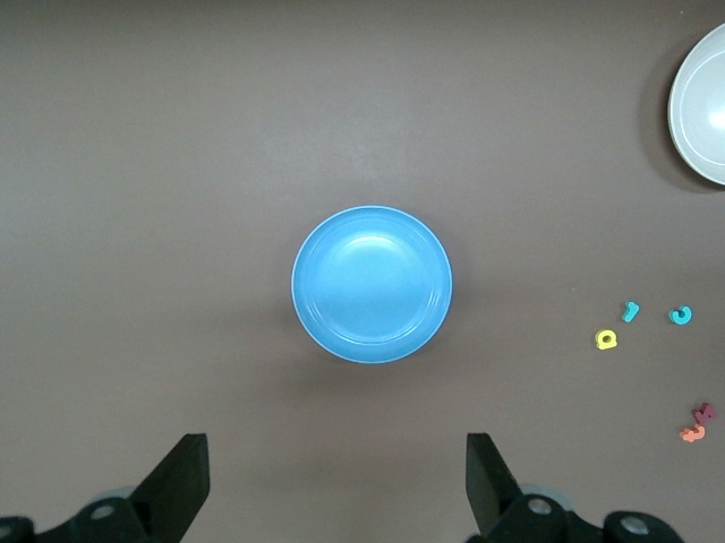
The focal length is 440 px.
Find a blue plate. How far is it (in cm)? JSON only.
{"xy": [370, 272], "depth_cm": 55.9}
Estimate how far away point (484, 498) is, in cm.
12.7
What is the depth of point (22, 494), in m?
0.599
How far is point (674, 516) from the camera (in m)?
0.618
